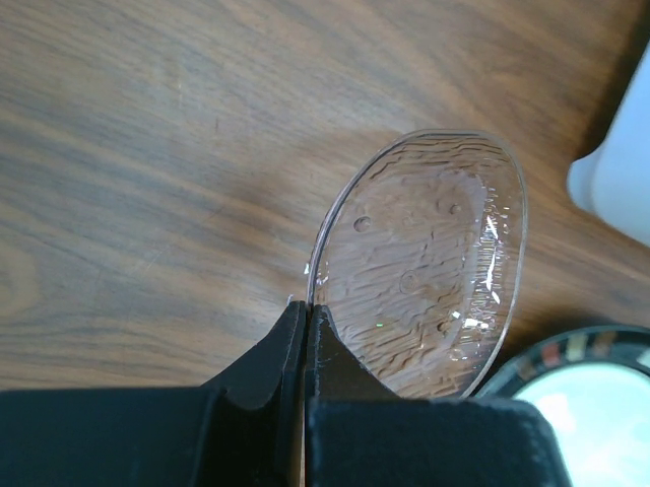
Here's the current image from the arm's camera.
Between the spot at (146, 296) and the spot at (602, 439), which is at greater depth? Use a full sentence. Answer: Of the pair the spot at (146, 296) and the spot at (602, 439), the one farther out is the spot at (146, 296).
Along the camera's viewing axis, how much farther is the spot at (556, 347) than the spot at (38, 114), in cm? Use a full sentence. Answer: In this image, the spot at (556, 347) is behind the spot at (38, 114) by roughly 8.7 cm.
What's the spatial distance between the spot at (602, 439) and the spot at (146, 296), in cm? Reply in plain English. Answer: Straight-line distance, the spot at (602, 439) to the spot at (146, 296): 21.7 cm.
